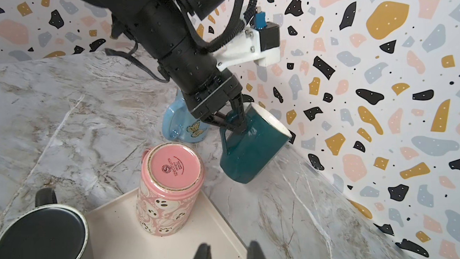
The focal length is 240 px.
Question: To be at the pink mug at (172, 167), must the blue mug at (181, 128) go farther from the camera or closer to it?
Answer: Closer.

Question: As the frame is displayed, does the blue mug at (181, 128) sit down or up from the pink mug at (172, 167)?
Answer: Up.

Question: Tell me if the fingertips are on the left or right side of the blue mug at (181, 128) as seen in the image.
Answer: Right.

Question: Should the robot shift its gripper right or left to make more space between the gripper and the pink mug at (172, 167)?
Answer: Right.

